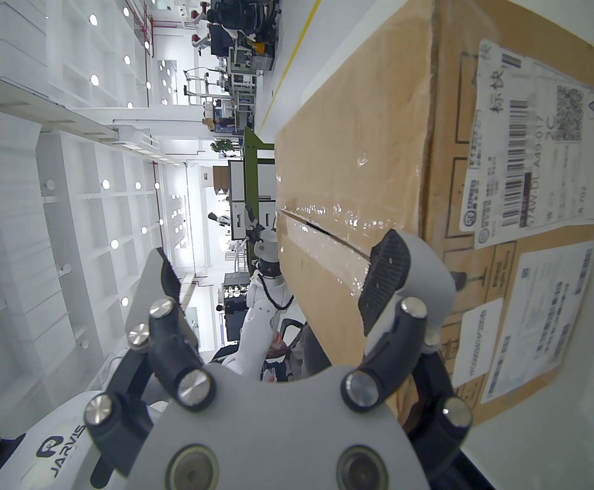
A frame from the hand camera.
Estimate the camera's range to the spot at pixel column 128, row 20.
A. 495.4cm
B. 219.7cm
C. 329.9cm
A
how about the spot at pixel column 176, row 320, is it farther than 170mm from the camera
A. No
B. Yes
A
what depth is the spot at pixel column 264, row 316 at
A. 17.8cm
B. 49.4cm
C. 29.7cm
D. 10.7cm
B
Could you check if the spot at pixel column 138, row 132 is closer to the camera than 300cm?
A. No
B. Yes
A
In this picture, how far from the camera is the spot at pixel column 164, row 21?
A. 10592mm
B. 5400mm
B
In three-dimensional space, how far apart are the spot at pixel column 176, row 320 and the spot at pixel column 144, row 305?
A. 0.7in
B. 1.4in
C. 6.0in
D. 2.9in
A
